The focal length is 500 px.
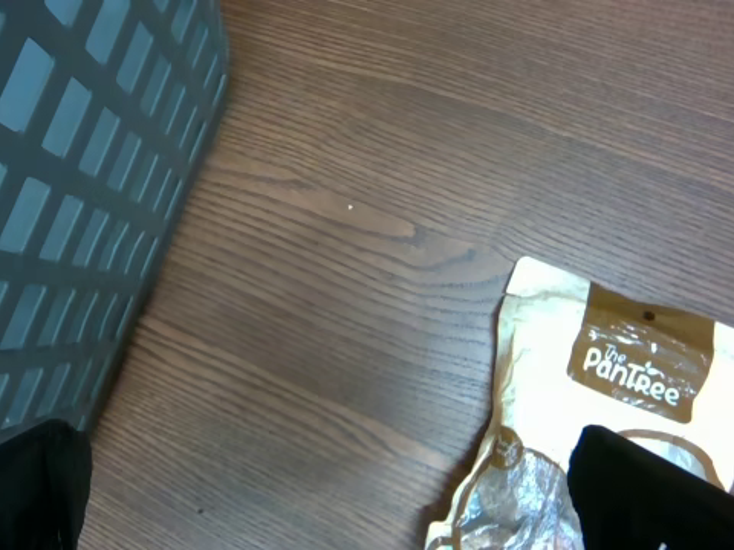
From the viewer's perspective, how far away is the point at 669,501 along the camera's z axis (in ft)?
0.240

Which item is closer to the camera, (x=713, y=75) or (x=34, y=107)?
(x=34, y=107)

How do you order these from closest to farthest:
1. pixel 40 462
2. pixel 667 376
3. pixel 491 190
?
1. pixel 40 462
2. pixel 667 376
3. pixel 491 190

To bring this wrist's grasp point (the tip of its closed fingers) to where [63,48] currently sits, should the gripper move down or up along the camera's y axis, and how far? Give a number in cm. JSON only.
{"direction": "up", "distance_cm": 10.6}

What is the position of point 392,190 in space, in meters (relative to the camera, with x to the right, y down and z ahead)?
(0.016, -0.055, 0.325)

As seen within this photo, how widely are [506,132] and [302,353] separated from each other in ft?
0.634

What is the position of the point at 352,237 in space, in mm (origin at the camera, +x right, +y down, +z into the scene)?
(-10, -24, 321)

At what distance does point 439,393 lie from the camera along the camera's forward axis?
30.8cm

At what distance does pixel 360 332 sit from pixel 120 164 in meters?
0.171

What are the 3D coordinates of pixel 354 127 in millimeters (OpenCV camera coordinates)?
(-9, -98, 330)

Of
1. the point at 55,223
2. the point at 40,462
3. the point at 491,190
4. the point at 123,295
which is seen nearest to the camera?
the point at 40,462

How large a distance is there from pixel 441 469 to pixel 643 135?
0.243m

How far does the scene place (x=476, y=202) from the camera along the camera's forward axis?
323 mm

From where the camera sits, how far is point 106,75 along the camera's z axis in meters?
0.174

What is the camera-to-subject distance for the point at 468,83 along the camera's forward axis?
1.092 feet

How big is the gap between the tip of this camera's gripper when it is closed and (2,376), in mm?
151

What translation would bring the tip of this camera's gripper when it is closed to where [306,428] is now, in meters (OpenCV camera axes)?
(-0.028, 0.062, 0.212)

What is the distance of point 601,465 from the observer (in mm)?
89

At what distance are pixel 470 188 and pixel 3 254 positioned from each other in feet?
0.842

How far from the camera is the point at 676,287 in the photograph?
31.4cm

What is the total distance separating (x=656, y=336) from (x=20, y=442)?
30.7 centimetres

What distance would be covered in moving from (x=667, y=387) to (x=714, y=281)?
0.077 metres

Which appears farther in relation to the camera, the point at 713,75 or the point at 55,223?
the point at 713,75

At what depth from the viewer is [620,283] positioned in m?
0.315

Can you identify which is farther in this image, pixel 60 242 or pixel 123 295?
pixel 123 295

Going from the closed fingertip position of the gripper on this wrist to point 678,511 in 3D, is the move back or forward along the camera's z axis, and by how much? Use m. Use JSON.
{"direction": "back", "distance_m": 0.023}

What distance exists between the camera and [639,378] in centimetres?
28.7
